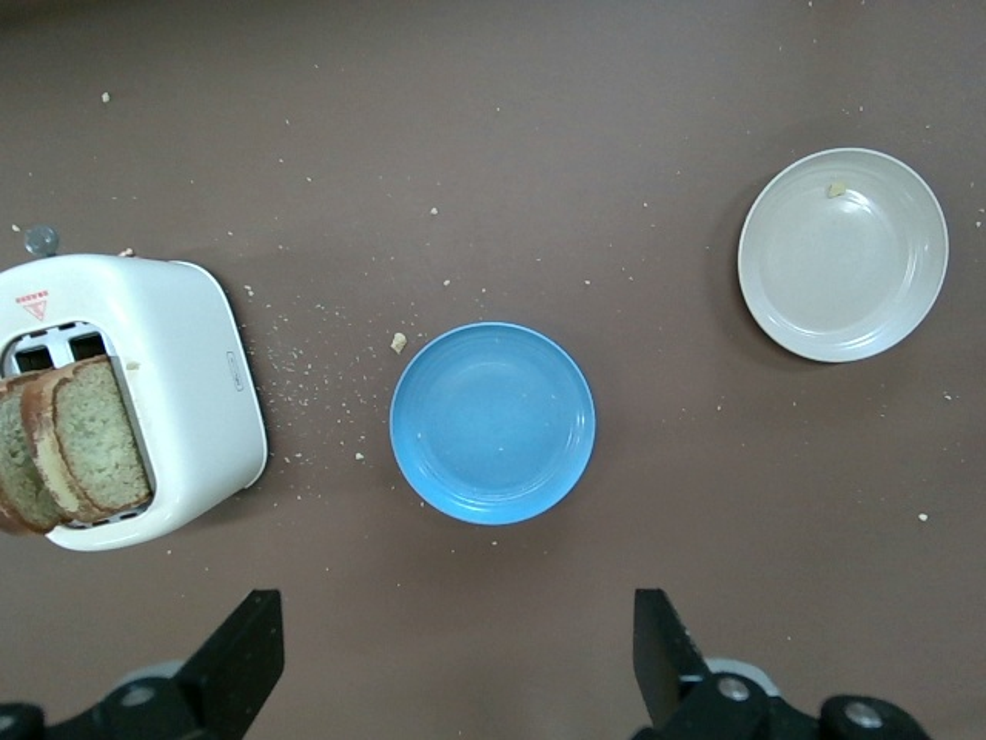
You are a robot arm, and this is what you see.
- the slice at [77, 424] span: 10 cm.
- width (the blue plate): 19 cm.
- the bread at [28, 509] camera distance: 39 cm.
